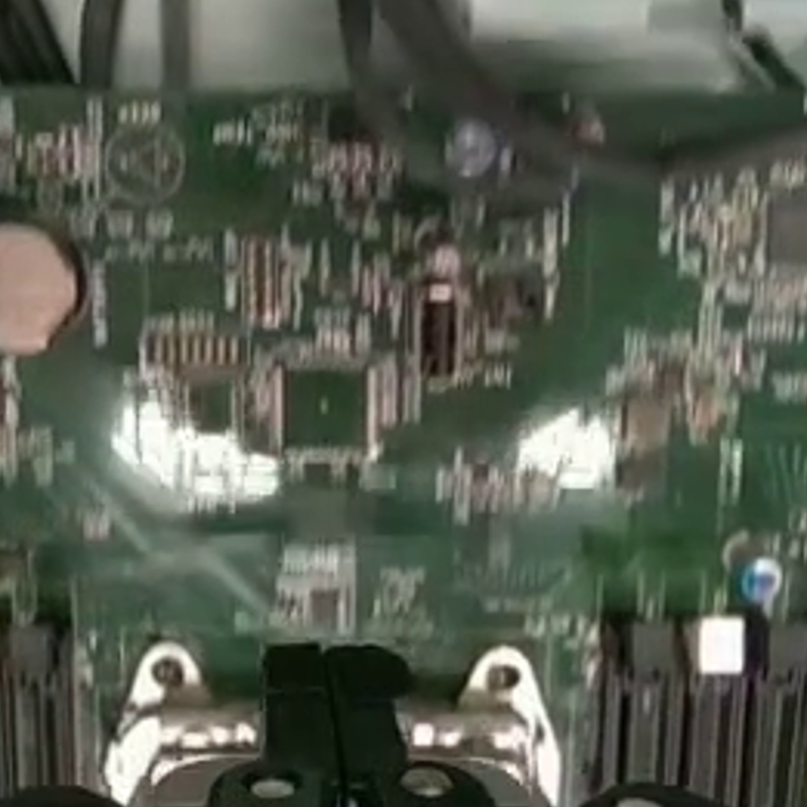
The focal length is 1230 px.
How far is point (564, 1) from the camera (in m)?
0.106
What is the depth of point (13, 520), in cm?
20.2
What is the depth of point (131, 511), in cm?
20.1
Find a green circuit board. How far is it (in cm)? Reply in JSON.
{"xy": [326, 400], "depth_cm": 19.7}
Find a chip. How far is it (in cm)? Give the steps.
Pixel: (805, 217)
Endpoints: (802, 190), (802, 267)
Apparent size = 267 − 190 = 77 px
Actual size ≈ 1.2 cm
Depth = focal length × actual size ÷ apparent size = 1230 × 1.2 ÷ 77 = 19.2 cm
